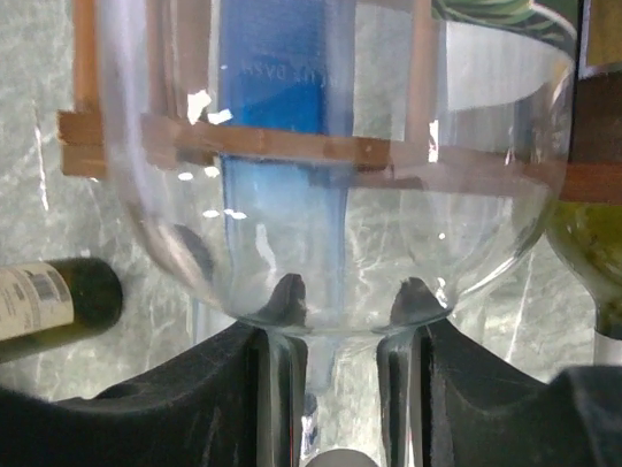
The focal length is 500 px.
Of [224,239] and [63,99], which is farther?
[63,99]

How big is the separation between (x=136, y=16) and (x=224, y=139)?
0.026 meters

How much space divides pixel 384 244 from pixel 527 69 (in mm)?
40

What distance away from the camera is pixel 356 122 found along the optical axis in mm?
81

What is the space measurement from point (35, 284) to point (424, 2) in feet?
1.345

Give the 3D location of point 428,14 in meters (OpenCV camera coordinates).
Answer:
(0.019, -0.035, 0.079)

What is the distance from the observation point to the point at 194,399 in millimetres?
73

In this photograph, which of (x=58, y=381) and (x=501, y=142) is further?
(x=58, y=381)

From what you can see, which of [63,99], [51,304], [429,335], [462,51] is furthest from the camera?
[63,99]

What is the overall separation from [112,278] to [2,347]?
0.104 m

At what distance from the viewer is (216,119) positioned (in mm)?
83

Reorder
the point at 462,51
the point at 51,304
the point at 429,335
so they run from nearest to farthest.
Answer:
the point at 462,51
the point at 429,335
the point at 51,304

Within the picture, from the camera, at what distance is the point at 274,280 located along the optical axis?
9.0cm

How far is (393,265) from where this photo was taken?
0.088 m

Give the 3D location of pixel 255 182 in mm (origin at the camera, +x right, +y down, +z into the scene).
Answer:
(-9, -8, 84)

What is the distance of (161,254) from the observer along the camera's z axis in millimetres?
98

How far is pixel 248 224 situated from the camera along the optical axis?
87 mm

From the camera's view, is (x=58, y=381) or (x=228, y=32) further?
(x=58, y=381)

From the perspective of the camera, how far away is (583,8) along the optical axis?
0.442 ft

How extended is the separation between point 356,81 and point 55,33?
50.1cm

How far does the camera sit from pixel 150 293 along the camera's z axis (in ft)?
1.503

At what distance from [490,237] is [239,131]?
4.9cm

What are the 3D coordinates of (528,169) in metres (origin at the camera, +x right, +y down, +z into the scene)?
(0.041, -0.012, 0.090)
